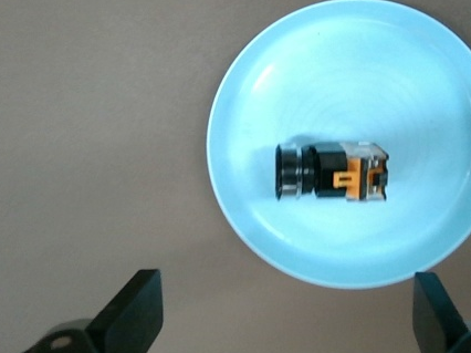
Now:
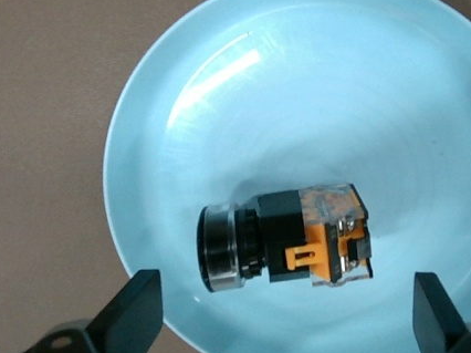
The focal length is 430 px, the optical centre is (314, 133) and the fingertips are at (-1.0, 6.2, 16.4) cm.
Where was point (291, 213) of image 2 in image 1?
[338, 151]
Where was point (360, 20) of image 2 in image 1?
[393, 34]
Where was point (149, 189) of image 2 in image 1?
[233, 132]
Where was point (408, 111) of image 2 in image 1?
[417, 98]
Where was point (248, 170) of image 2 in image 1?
[303, 126]
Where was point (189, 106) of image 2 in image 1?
[270, 78]
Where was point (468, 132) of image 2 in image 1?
[454, 116]
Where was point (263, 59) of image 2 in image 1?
[325, 52]
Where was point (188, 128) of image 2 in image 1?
[266, 93]
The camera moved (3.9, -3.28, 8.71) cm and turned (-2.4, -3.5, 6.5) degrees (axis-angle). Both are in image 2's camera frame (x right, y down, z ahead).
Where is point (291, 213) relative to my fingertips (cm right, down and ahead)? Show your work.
Match in image 1: (338, 151)
Lens distortion: small
Corrected for the turn = (338, 151) rotated by (2.4, 3.5, -6.5) degrees = (365, 129)
Parallax in y = 129 − 213 = -84 px
Pixels from centre = 129 − 133 = -4 px
Depth = (focal length × move down − pixels from centre × move ahead) ÷ parallax = (430 × (-3.28) − (-4) × 8.71) ÷ (-84) = (-1410.4 − (-34.84)) ÷ (-84) = -1375.56 ÷ (-84) = 16.4 cm
Right of the camera = (x − centre x) × depth ÷ focal length = (291 − 314) × 16.4 ÷ 430 = -0.9 cm
Down from the camera = (y − centre y) × depth ÷ focal length = (213 − 133) × 16.4 ÷ 430 = 3.1 cm
From the fingertips = (right, down, depth) − fingertips = (-0.9, 3.1, 16.4) − (-1.0, 6.2, 16.4) = (0.1, -3.1, 0.0) cm
If I closed now, would that point be between the fingertips? no
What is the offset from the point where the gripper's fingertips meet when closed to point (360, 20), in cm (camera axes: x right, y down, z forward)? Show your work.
Match in image 1: (393, 34)
Lens distortion: small
Corrected for the turn = (393, 34) rotated by (2.4, 3.5, -6.5) degrees = (408, 3)
Parallax in x = 408 − 360 = 48 px
Pixels from centre = 408 − 314 = 94 px
Depth = (focal length × move right − pixels from centre × move ahead) ÷ parallax = (430 × 3.9 − 94 × 8.71) ÷ 48 = (1677 − 818.74) ÷ 48 = 858.26 ÷ 48 = 17.9 cm
Right of the camera = (x − centre x) × depth ÷ focal length = (360 − 314) × 17.9 ÷ 430 = 1.9 cm
Down from the camera = (y − centre y) × depth ÷ focal length = (20 − 133) × 17.9 ÷ 430 = -4.7 cm
From the fingertips = (right, down, depth) − fingertips = (1.9, -4.7, 17.9) − (-1.0, 6.2, 16.4) = (2.9, -10.9, 1.5) cm
If I closed now, would that point be between the fingertips? no
